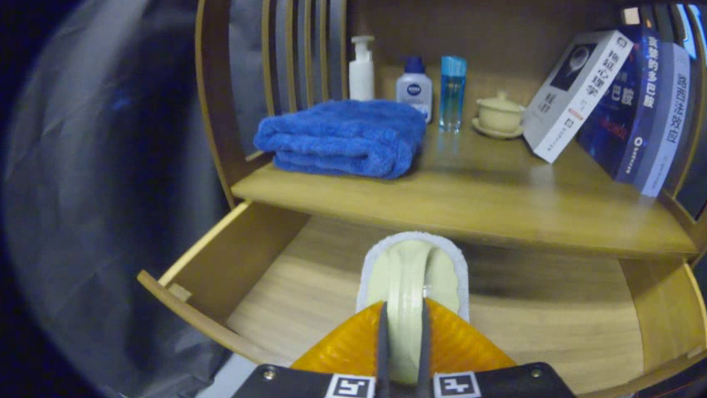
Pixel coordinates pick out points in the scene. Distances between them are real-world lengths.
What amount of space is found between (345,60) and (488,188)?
0.383 m

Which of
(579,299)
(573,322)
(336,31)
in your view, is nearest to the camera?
(573,322)

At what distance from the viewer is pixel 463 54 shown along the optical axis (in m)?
0.401

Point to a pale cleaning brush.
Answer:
(411, 281)

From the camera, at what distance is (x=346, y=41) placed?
434mm

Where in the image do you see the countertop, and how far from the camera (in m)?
(483, 212), 0.216 m

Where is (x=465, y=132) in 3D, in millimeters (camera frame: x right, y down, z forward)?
(180, -128, 408)

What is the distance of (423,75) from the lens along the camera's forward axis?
393 mm

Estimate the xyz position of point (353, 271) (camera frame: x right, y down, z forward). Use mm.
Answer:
(-2, 100, 317)

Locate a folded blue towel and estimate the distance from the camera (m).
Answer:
(341, 138), 0.261 m

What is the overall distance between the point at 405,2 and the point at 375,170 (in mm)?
411

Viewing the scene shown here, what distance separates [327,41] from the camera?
0.381 metres

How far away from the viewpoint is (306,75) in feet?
1.210

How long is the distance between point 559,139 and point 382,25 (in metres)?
0.395

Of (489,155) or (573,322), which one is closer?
(573,322)

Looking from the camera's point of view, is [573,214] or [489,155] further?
[489,155]

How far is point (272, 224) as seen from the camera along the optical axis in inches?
12.72

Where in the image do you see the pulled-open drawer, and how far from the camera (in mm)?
(258, 291), 299 mm

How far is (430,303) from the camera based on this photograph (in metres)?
0.124

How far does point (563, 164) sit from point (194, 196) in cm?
79.9

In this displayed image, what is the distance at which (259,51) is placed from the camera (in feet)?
1.684
